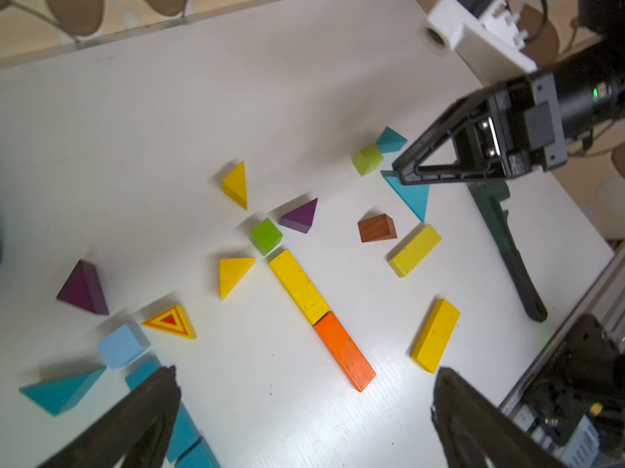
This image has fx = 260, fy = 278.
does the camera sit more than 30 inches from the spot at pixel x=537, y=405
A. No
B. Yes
A.
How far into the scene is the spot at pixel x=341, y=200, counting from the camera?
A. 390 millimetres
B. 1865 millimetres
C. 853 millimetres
A.
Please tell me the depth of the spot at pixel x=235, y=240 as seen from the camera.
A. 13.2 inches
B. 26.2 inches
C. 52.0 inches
A.
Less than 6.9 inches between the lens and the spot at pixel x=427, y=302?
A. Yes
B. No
B.
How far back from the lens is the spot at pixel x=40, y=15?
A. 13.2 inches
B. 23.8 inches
A.
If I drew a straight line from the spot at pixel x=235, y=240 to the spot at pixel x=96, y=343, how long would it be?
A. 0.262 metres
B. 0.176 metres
B.
